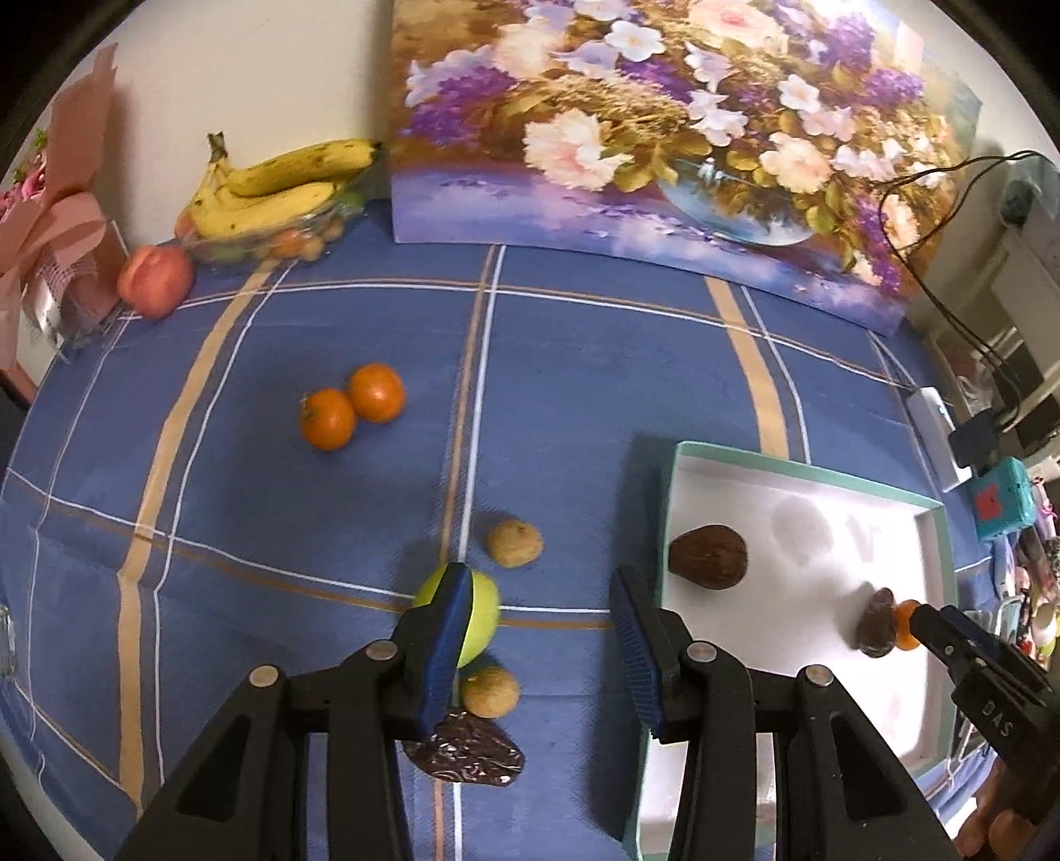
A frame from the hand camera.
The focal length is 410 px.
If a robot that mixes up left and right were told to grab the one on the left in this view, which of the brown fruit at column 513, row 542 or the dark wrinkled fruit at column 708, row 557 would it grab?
the dark wrinkled fruit

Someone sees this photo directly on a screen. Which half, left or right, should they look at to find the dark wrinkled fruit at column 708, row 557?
right

